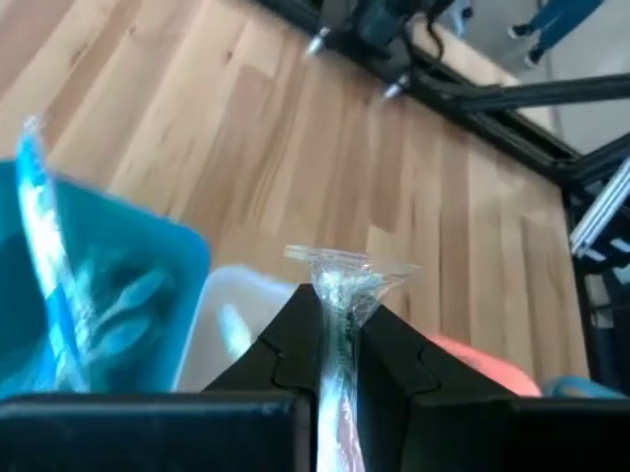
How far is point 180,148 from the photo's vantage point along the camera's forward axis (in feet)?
1.108

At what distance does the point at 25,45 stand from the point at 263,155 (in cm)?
19.8

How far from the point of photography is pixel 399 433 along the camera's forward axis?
0.062 meters

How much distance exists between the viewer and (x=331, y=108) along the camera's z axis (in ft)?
1.465

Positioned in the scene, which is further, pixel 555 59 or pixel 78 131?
pixel 555 59

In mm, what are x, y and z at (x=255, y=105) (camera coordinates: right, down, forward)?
(-56, -122, 395)

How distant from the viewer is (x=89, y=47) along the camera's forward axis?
1.082 ft

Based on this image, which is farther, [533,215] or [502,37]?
[502,37]

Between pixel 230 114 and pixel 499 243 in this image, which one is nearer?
pixel 230 114

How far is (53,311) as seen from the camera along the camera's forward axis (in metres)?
0.205

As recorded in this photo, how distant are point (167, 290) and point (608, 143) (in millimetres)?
583

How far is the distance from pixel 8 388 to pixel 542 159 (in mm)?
634

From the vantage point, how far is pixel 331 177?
409 mm

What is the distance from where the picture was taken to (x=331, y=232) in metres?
0.383

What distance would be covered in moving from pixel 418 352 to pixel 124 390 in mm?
223

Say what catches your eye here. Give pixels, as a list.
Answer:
- clear-wrapped toothbrush (344, 278)

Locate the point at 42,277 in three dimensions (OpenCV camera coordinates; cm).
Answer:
(-13.7, 2.1, 20.5)

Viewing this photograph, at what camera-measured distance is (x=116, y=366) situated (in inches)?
9.51
